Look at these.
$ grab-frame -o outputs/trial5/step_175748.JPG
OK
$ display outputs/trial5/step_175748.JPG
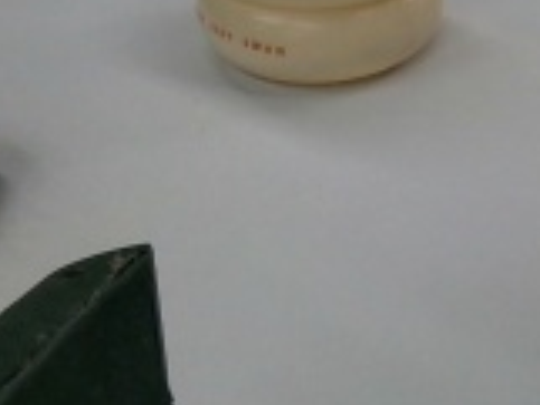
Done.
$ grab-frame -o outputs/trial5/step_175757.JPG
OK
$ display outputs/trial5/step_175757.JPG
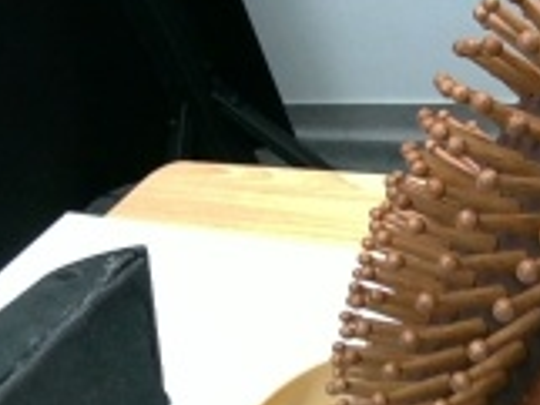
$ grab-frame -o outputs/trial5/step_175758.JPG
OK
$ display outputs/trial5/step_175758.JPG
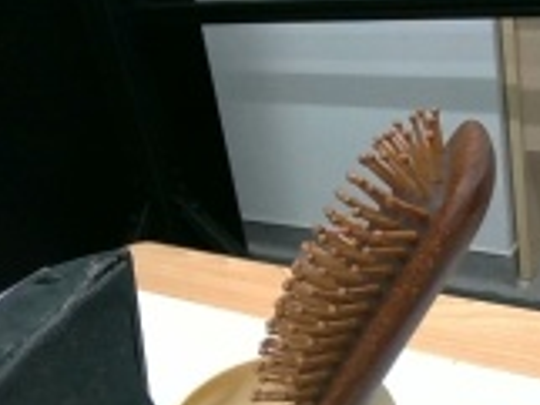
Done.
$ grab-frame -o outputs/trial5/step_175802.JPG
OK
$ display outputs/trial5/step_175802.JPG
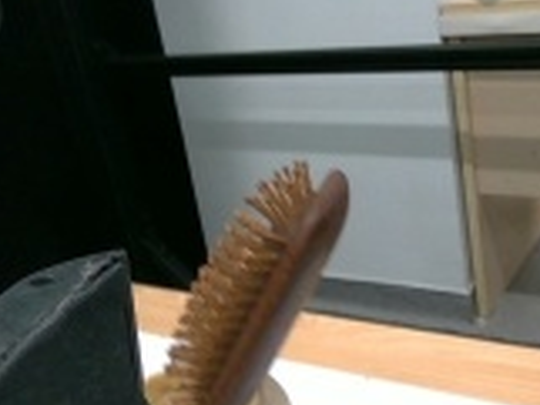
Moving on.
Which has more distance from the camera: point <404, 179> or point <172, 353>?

point <404, 179>

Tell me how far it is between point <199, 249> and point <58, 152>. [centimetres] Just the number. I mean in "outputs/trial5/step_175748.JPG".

7.9

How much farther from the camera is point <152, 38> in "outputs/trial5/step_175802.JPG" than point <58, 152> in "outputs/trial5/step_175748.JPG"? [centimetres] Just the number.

128.3

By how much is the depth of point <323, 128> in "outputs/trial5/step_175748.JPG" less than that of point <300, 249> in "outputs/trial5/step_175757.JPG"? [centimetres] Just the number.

17.0

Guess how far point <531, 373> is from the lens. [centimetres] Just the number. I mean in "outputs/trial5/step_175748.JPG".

17.6

